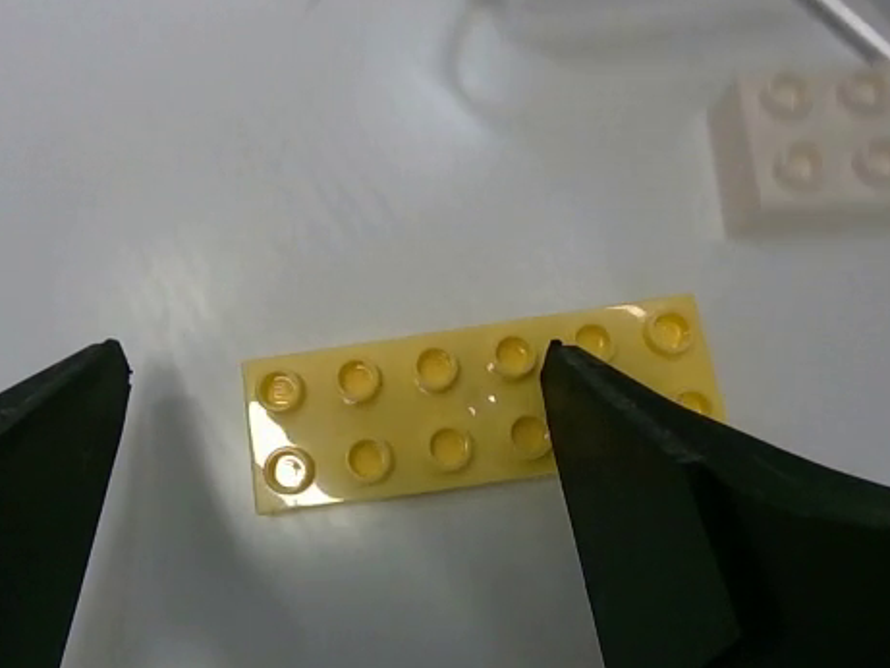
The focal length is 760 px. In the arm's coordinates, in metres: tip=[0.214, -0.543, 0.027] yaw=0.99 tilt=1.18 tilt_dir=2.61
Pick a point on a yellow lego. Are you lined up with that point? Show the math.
Yellow lego: pixel (421, 414)
Where the gripper would land if lowered vertically: (341, 375)
Error right in the image ≈ 0.017 m
Error up in the image ≈ -0.008 m
Image right, in the arm's axes = (cos(yaw), sin(yaw)) = (cos(0.99), sin(0.99)) = (0.549, 0.836)
Image up, in the arm's axes = (-sin(yaw), cos(yaw)) = (-0.836, 0.549)
Move = error right × image right + error up × image up = 0.017 × (0.549, 0.836) + (-0.008) × (-0.836, 0.549) = (0.016, 0.010) m
New position = tip + move = (0.214, -0.543) + (0.016, 0.010) = (0.230, -0.533) m
Length of the move = √(0.016² + 0.010²) = 0.019 m
Lined up (within 0.02 m)? 0.019 < 0.02, so yes
